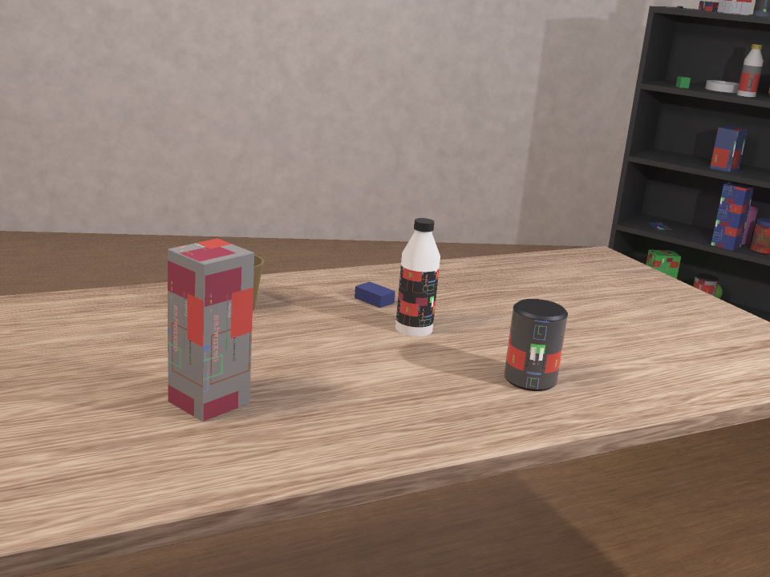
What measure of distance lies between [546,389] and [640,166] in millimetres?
2043

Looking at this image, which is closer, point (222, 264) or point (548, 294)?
point (222, 264)

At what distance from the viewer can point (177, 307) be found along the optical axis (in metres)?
1.06

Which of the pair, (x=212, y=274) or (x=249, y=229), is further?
(x=249, y=229)

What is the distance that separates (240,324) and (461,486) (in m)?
1.40

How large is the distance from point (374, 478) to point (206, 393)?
232mm

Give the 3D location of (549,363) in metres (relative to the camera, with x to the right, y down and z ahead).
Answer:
(0.222, 0.101, 1.215)

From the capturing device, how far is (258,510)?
93.1cm

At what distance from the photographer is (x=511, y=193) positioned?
4361 millimetres

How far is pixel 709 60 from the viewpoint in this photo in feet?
9.74

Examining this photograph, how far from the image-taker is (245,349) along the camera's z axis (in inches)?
43.16

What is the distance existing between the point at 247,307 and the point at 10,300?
20.11 inches

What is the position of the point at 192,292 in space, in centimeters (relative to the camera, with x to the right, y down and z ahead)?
(-22.2, 0.5, 103.6)

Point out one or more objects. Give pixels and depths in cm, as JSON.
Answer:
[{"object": "bottle", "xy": [418, 281], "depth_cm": 134.7}, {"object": "block", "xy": [374, 294], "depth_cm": 147.7}]

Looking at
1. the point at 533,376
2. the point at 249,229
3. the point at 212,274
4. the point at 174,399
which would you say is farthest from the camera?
the point at 249,229

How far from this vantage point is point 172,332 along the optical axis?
107.9cm

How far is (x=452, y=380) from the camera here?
124.1 centimetres

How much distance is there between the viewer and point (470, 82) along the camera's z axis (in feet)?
13.57
